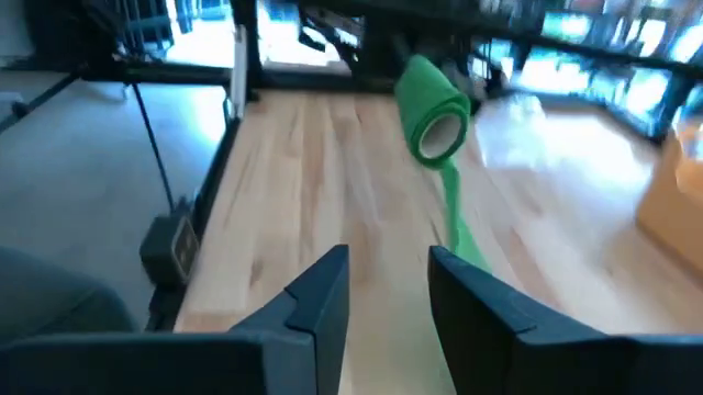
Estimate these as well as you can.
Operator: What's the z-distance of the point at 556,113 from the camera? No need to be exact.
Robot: Roughly 0.70 m.
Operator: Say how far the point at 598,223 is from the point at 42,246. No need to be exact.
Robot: Roughly 1.59 m.
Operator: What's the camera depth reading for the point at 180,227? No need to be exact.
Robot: Roughly 0.30 m.
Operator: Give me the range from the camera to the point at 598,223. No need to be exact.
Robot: Roughly 0.44 m.
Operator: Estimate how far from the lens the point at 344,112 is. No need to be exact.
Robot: Roughly 0.61 m.
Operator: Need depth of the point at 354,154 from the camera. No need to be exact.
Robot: Roughly 0.51 m.
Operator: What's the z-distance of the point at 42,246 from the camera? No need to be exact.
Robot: Roughly 1.21 m.
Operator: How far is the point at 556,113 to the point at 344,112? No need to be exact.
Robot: Roughly 0.43 m.
